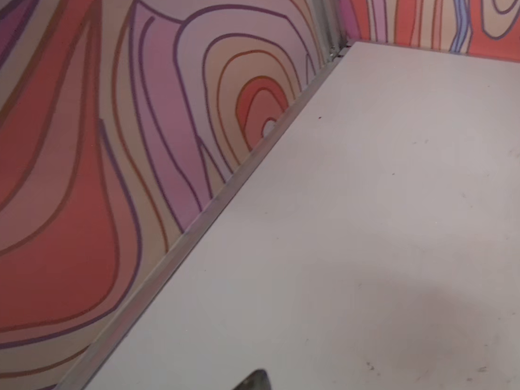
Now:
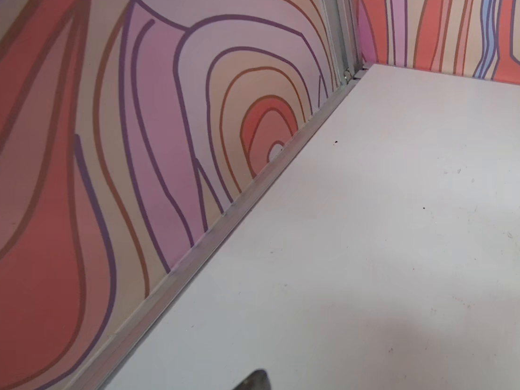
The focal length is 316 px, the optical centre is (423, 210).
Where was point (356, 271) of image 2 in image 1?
[334, 226]
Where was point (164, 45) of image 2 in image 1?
[164, 38]
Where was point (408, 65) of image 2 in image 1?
[389, 41]
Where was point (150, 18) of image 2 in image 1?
[151, 15]
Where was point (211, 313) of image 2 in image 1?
[219, 261]
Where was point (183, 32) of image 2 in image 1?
[179, 25]
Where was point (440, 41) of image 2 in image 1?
[417, 17]
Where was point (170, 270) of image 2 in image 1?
[184, 231]
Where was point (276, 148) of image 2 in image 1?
[269, 124]
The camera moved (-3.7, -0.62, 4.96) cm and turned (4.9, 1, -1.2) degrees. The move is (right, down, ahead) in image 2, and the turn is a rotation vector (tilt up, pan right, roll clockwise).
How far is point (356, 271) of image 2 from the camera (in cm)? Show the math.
Match in image 1: (334, 226)
Lens distortion: small
Without the rotation = (334, 226) rotated by (-4.9, -1, 1.2) degrees = (327, 251)
Shift in x = 327 - 356 = -29 px
Pixels from centre = 327 - 423 = -96 px
Depth = (focal length × move right - pixels from centre × move ahead) / shift = (316 × (-3.7) - (-96) × 4.96) / (-29) = (-1169.2 - (-476.16)) / (-29) = -693.04 / (-29) = 23.9 cm
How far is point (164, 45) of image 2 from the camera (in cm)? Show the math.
Match in image 1: (164, 38)
Lens distortion: small, but non-square pixels can throw off triangulation
Depth by eye ≈ 25.2 cm
